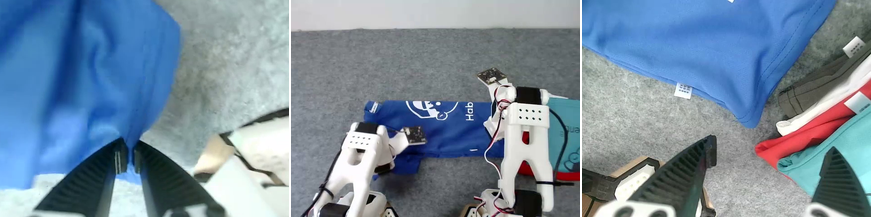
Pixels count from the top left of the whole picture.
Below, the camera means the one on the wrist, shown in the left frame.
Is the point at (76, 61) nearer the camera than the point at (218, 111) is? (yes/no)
Yes
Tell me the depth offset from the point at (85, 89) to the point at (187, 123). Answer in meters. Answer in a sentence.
How much farther the point at (187, 123) is than the point at (85, 89) from the camera: 0.024 metres.
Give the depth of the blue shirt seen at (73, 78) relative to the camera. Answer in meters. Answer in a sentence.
The depth of the blue shirt seen at (73, 78) is 0.117 metres.
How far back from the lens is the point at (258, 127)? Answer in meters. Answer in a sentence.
In this image, the depth of the point at (258, 127) is roughly 0.150 metres.
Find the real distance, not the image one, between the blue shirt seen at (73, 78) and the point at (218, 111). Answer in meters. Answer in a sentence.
Measured point to point, the blue shirt seen at (73, 78) and the point at (218, 111) are 0.090 metres apart.
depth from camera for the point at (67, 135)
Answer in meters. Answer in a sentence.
In this image, the depth of the point at (67, 135) is roughly 0.127 metres.
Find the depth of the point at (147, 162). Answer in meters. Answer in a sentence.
From where the picture was taken, the point at (147, 162) is about 0.113 metres away.
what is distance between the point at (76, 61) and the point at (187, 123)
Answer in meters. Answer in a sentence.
The actual distance between the point at (76, 61) and the point at (187, 123) is close to 0.077 metres.
